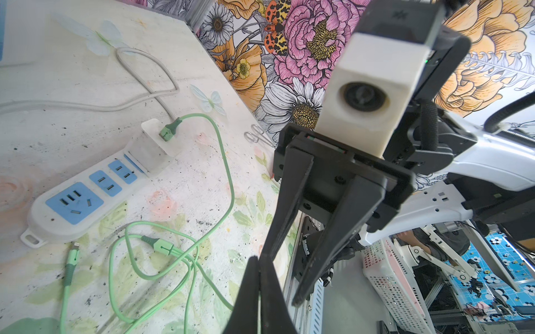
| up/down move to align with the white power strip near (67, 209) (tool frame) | Down 1.7 in |
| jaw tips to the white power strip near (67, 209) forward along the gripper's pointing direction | 3.6 in |
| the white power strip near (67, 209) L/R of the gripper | Left |
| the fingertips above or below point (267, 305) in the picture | Above |
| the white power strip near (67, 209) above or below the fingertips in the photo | Above |
